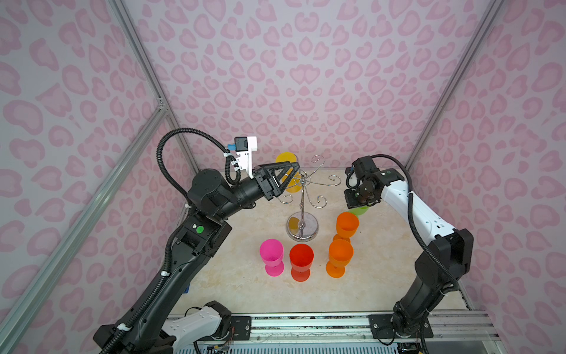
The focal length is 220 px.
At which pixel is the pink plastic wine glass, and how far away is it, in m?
(272, 252), 0.793 m
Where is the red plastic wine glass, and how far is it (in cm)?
(301, 256), 76.1 cm
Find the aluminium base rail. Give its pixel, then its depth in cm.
(475, 333), 73.6 cm
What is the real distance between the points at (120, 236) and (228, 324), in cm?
46.1
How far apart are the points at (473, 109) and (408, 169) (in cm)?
45.8
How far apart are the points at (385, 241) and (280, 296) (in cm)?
50.0
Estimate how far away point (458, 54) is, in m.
0.83
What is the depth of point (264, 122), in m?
1.04
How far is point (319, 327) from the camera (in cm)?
76.3
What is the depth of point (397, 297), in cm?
81.6
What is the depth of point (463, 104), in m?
0.87
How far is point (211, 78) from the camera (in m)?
0.89
